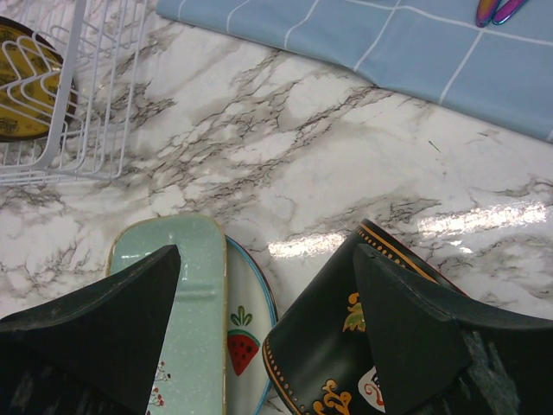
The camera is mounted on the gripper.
[request] Could you work out how far sideways the hand has to go to line up with the mint-green plate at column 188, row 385? Tell me briefly.
[reply] Should be 7.2 centimeters left.
